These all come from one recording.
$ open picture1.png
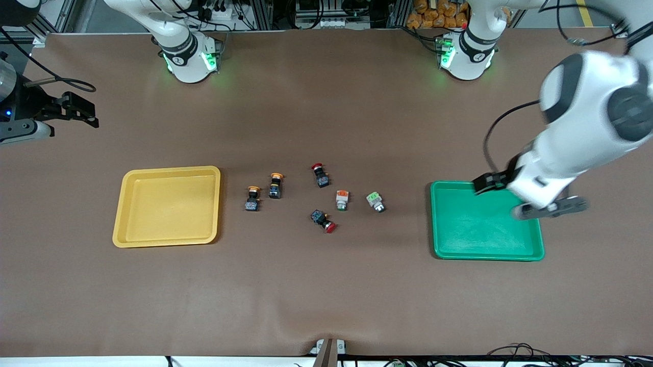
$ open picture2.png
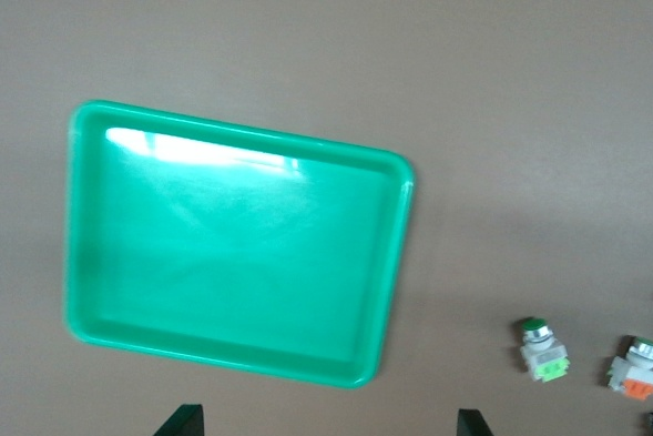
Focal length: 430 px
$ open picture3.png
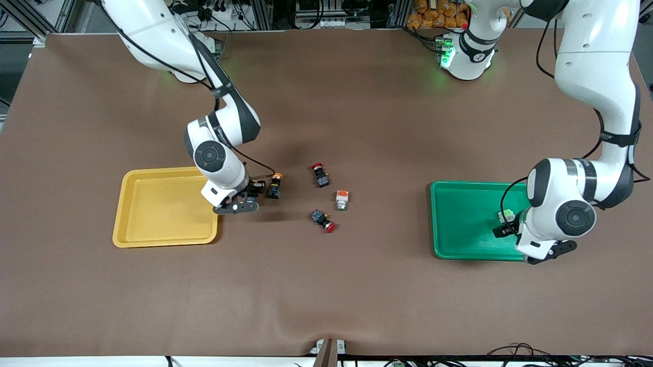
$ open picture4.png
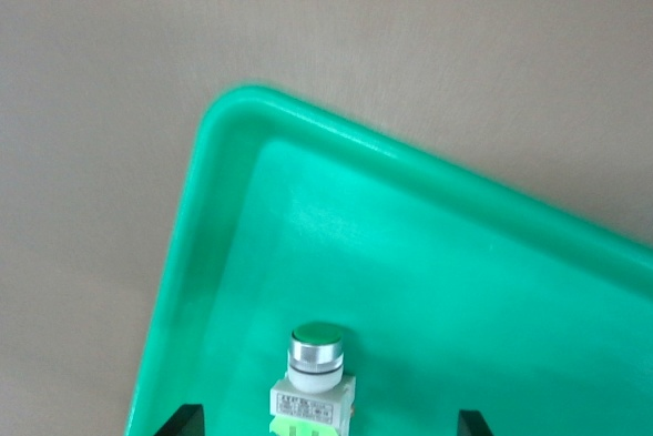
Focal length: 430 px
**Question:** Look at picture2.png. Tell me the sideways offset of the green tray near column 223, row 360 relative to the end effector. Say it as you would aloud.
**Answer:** fourteen centimetres left

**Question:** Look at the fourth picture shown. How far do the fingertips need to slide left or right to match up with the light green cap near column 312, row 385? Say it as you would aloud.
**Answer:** one centimetre left

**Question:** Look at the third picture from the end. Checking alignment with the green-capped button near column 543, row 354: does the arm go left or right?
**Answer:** right

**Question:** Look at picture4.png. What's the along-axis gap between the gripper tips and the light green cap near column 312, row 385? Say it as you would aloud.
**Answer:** four centimetres

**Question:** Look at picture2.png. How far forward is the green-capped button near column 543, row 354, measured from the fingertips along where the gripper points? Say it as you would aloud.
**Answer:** twenty-nine centimetres

